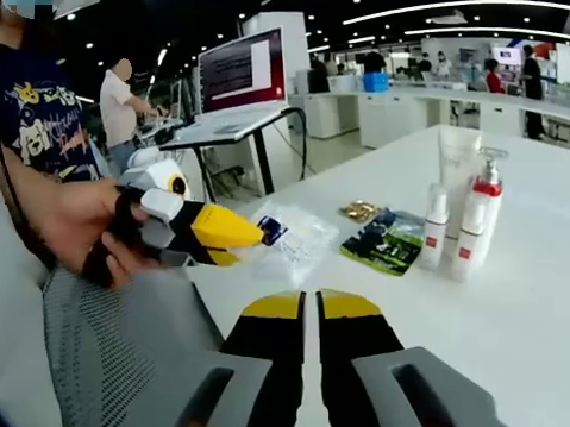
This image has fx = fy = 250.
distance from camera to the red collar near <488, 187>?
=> 21.4 centimetres
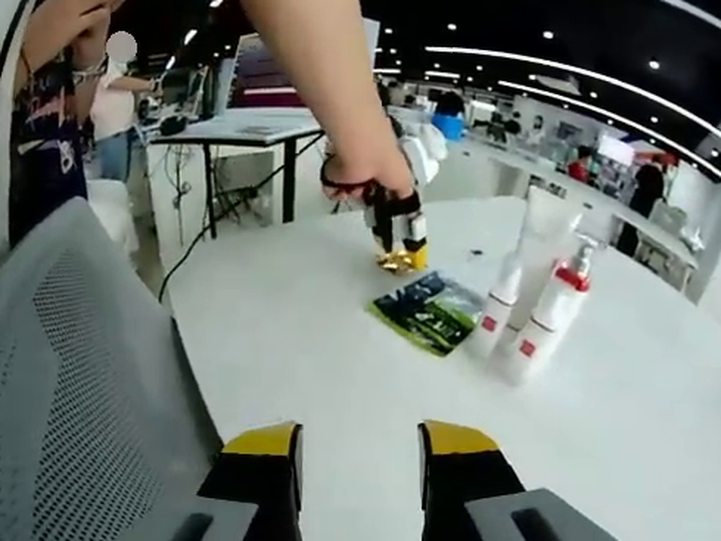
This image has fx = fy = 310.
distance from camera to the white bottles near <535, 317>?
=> 25.3 centimetres
